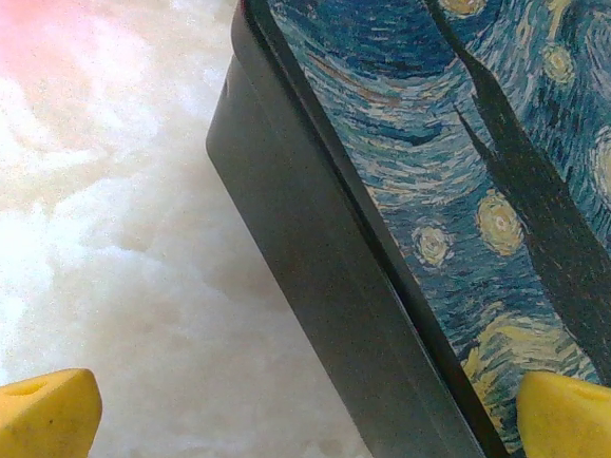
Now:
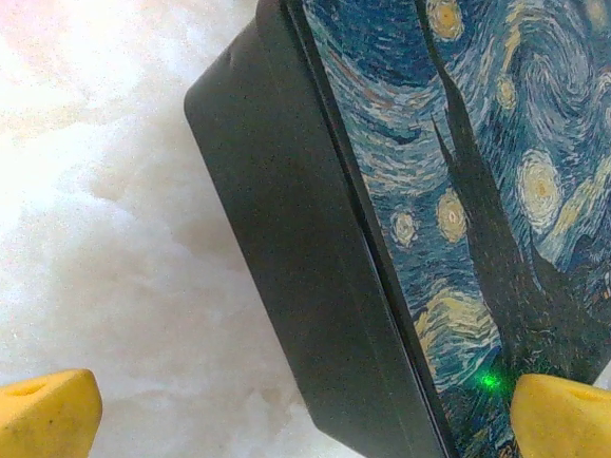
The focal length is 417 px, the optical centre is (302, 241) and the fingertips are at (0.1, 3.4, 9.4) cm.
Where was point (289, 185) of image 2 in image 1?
[301, 210]
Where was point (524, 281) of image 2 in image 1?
out of view
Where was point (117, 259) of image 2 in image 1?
[150, 310]
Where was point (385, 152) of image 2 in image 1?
[395, 157]
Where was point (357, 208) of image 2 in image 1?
[364, 227]
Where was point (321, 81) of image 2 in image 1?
[301, 89]
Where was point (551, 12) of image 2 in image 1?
out of view
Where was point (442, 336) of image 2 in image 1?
[506, 376]
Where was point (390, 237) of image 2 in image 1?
[414, 258]
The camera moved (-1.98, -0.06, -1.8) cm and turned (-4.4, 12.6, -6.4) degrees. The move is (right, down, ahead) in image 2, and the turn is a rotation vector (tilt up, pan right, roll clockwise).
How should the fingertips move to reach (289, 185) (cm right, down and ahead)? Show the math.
Match in image 1: (301, 210)
Lens distortion: small
Corrected for the turn = (301, 210) rotated by (4.4, -12.6, 6.4) degrees = (213, 171)
Shift in x = 213 - 289 = -76 px
Pixels from centre = 213 - 302 = -89 px
Depth = (focal length * move right - pixels from centre * move ahead) / shift = (417 * (-1.98) - (-89) * (-1.8)) / (-76) = (-825.66 - 160.2) / (-76) = -985.86 / (-76) = 13.0 cm
Right of the camera = (x - centre x) * depth / focal length = (289 - 302) * 13.0 / 417 = -0.4 cm
Down from the camera = (y - centre y) * depth / focal length = (185 - 241) * 13.0 / 417 = -1.7 cm
Offset = (right, down, depth) - fingertips = (-0.4, -1.7, 13.0) - (0.1, 3.4, 9.4) = (-0.5, -5.1, 3.6) cm
Between the fingers? no
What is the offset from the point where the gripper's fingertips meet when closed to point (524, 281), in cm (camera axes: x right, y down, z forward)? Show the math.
Match in image 1: out of view, so can't triangulate
Estimated depth: about 14.8 cm
Right of the camera = (x - centre x) * depth / focal length = (524 - 302) * 14.8 / 417 = 7.9 cm
Down from the camera = (y - centre y) * depth / focal length = (281 - 241) * 14.8 / 417 = 1.4 cm
Offset = (right, down, depth) - fingertips = (7.9, 1.4, 14.8) - (0.1, 3.4, 9.4) = (7.8, -2.0, 5.4) cm
Between the fingers? no
